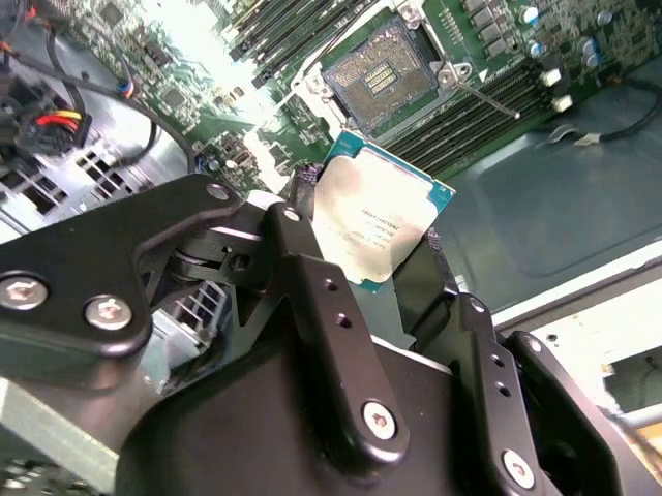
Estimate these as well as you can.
Could you tell me the width of the dark square socket?
[A] 58 mm [B] 26 mm
A
Which one is more distant from the lens: the cpu or the dark square socket?
[A] the dark square socket [B] the cpu
A
What's the distance between the cpu near (378, 212) and the dark square socket near (385, 78)?
[A] 159 mm [B] 453 mm [C] 95 mm [D] 269 mm
A
